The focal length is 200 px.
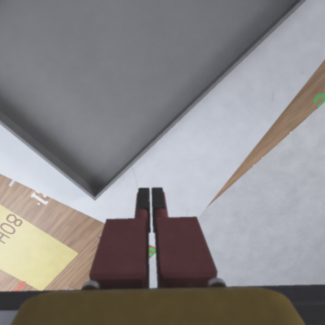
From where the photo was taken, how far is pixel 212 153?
0.188 meters

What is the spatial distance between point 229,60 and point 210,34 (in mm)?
23

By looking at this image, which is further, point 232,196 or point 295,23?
point 232,196

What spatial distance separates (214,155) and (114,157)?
8.9 cm

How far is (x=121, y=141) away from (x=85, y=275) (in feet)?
0.536

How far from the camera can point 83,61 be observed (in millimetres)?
150

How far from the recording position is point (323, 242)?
1093 millimetres

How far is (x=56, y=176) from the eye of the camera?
18.1 cm

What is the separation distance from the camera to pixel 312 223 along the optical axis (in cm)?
104.4

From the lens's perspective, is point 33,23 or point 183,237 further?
point 33,23

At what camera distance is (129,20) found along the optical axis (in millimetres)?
144

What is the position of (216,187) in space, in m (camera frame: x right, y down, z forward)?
(0.051, 0.024, 0.200)

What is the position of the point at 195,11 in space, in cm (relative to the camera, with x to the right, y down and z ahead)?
(2.3, -10.7, 14.7)

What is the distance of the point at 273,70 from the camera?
16.9 centimetres

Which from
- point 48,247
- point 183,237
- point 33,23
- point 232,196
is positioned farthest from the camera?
point 232,196

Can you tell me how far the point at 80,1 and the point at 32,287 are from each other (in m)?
0.284

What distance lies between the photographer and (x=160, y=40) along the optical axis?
15.1 cm

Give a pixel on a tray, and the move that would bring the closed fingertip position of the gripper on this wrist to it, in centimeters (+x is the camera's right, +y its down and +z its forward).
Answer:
(100, 71), offset (-4.0, -9.1, 3.1)
